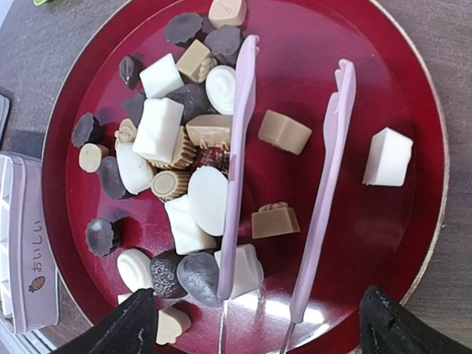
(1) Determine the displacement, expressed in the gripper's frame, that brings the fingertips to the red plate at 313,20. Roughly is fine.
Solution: 39 mm to the right; 109 mm up; 123 mm forward
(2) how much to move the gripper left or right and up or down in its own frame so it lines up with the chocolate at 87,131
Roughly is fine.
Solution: 133 mm to the left; 35 mm up
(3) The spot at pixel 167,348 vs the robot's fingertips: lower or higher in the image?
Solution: lower
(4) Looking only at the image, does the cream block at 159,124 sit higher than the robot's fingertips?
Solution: yes
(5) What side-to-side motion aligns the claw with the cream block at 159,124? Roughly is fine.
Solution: 54 mm to the left
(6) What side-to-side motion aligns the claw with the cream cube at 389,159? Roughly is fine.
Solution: 61 mm to the right
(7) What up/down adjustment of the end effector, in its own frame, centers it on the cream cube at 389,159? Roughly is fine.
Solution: 42 mm up
